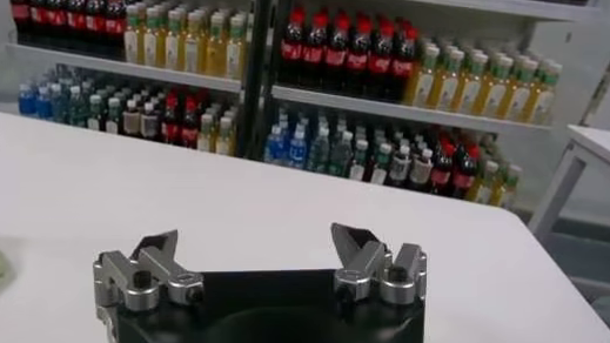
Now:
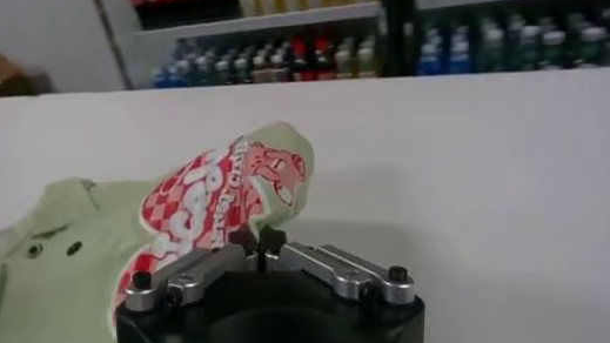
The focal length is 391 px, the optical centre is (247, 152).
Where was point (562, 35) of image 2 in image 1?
[367, 144]
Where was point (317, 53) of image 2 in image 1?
[186, 111]
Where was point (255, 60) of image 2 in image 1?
[129, 103]
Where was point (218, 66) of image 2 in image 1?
[91, 99]
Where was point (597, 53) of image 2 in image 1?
[387, 163]
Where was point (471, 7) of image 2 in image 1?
[312, 106]
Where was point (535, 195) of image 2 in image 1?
[267, 260]
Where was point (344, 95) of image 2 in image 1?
[173, 160]
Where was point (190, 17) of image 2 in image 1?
[73, 46]
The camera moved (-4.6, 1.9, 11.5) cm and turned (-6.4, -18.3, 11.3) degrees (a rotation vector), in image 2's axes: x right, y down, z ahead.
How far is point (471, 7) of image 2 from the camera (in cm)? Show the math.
Match in image 1: (312, 106)
Lens distortion: small
Without the rotation = (312, 106) rotated by (6.4, 18.3, -11.3) degrees = (438, 26)
Shift in x = 438 − 471 = -33 px
Pixels from centre = 438 − 247 = 191 px
Depth = (focal length × move right − pixels from centre × move ahead) / shift = (391 × (-4.6) − 191 × 11.5) / (-33) = (-1798.6 − 2196.5) / (-33) = -3995.1 / (-33) = 121.1 cm
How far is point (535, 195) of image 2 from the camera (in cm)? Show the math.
Match in image 1: (267, 260)
Lens distortion: small
Without the rotation = (267, 260) rotated by (6.4, 18.3, -11.3) degrees = (414, 202)
Shift in x = 414 − 535 = -121 px
Pixels from centre = 414 − 247 = 167 px
Depth = (focal length × move right − pixels from centre × move ahead) / shift = (391 × (-4.6) − 167 × 11.5) / (-121) = (-1798.6 − 1920.5) / (-121) = -3719.1 / (-121) = 30.7 cm
